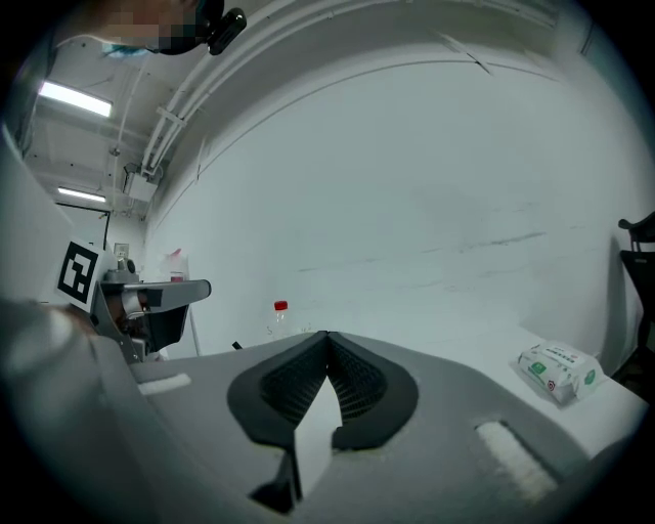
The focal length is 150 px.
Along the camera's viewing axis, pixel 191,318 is 41.3 in out.
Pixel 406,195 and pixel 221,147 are 58.7 in apart.
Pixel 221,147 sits 39.4 in from the camera.
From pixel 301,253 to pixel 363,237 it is 10.4 in.
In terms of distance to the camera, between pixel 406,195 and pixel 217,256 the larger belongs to pixel 217,256.
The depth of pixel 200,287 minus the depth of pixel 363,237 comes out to -15.1 in.
